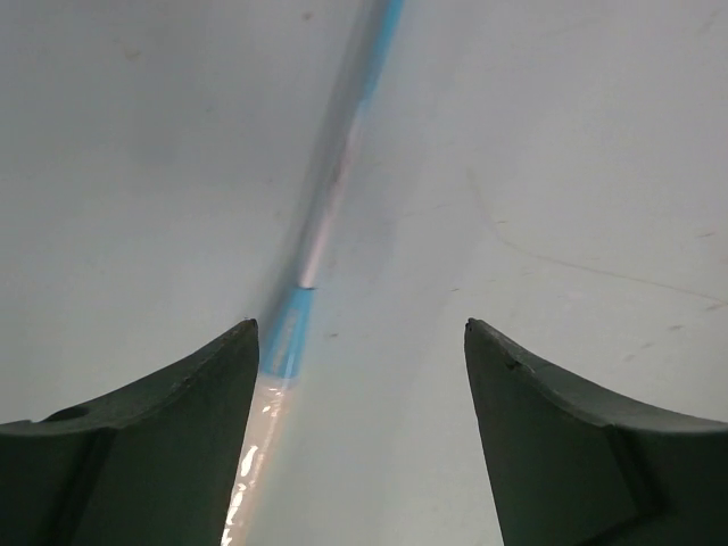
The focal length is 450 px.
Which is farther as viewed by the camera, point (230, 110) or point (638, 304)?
point (638, 304)

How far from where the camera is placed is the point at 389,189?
19.9cm

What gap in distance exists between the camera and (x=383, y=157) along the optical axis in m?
0.195

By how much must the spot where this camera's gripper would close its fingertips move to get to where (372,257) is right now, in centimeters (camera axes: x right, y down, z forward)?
(0.5, -2.5, 5.9)

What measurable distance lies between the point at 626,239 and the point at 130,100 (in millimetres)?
233

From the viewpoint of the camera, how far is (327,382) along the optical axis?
229 mm

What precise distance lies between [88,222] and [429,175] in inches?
6.38

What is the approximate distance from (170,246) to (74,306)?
64 mm

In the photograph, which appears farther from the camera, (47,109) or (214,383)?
(47,109)

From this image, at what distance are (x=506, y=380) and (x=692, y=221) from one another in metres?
0.158

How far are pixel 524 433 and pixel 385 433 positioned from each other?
155mm

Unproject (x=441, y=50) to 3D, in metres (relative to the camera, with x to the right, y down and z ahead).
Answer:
(0.031, -0.092, 0.182)

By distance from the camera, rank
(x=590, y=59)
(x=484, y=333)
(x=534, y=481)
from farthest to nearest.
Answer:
(x=590, y=59) → (x=484, y=333) → (x=534, y=481)

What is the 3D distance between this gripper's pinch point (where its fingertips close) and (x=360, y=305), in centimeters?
6.6

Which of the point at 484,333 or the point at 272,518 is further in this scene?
the point at 272,518

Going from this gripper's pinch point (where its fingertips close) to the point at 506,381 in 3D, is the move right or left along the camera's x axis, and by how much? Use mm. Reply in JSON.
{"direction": "right", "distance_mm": 36}

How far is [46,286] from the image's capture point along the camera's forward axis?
0.220m

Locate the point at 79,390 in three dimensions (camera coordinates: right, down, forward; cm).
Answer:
(-15.6, 6.4, 23.6)

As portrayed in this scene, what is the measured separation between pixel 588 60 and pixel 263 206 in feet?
0.501

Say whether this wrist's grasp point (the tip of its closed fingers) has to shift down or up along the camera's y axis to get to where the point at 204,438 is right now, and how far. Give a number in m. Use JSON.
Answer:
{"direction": "down", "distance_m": 0.019}

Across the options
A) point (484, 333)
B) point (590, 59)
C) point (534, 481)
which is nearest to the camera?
point (534, 481)

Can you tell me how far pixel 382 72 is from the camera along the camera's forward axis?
0.185 m

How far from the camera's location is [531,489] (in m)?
0.090

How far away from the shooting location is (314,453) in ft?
0.794

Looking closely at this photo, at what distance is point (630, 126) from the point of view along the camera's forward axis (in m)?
0.189

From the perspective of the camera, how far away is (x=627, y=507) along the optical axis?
0.060 m

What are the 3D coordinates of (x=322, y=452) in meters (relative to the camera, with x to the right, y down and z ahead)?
(-0.024, 0.099, 0.242)
